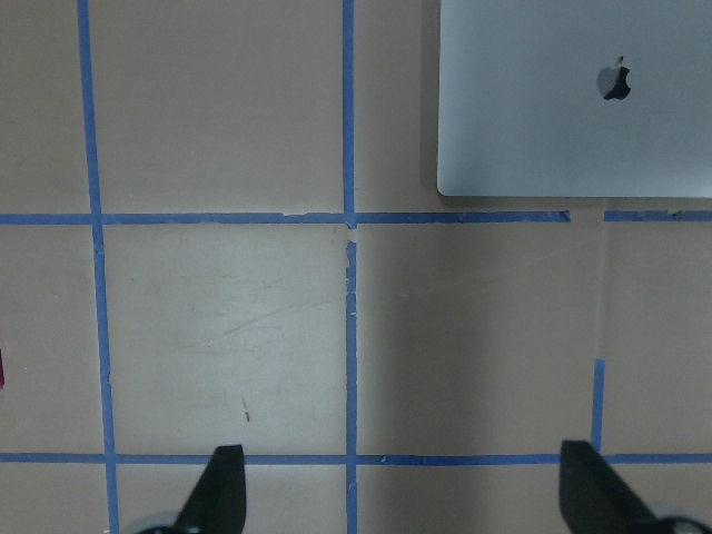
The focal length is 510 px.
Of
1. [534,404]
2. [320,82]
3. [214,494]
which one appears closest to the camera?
[214,494]

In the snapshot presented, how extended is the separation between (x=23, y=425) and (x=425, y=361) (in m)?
0.40

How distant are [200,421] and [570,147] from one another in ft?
1.42

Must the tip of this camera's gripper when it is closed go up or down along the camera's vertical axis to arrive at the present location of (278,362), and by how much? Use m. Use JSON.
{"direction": "down", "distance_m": 0.034}

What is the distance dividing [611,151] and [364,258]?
24.3cm

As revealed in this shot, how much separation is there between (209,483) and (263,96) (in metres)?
0.40

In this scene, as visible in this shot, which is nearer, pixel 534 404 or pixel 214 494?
pixel 214 494

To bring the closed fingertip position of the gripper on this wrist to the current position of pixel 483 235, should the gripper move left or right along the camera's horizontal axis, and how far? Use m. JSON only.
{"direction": "right", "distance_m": 0.102}

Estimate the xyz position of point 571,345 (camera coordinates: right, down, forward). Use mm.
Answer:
(201, 76, 493)

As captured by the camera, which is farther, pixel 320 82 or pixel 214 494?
pixel 320 82

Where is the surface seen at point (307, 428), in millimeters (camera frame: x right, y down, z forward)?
(-52, 160, 506)

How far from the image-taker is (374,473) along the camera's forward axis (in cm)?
51.1

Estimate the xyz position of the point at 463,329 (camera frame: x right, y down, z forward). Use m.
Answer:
(0.098, 0.061, 0.492)

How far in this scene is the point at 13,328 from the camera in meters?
0.49

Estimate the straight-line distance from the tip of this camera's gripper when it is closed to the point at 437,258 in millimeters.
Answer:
335

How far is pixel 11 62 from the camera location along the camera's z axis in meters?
0.46

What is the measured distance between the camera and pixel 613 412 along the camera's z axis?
501 mm

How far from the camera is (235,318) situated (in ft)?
1.61

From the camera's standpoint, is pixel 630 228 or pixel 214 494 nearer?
pixel 214 494

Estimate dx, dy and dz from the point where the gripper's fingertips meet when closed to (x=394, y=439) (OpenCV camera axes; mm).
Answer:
(21, 113, 346)

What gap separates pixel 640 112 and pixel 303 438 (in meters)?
0.44

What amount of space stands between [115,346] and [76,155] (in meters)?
0.18

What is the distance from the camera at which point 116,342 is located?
496mm

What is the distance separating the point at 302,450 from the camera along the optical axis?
509mm

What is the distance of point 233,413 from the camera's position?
504mm

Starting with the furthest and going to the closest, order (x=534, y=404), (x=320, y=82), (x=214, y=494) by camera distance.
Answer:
(x=534, y=404) → (x=320, y=82) → (x=214, y=494)

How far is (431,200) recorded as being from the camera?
1.562 feet
